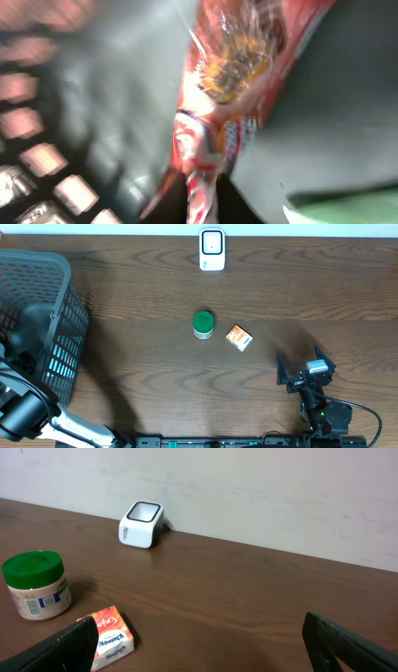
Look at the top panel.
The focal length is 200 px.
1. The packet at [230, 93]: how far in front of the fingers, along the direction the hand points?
1.3 centimeters
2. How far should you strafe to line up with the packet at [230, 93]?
right: 1.4 centimeters
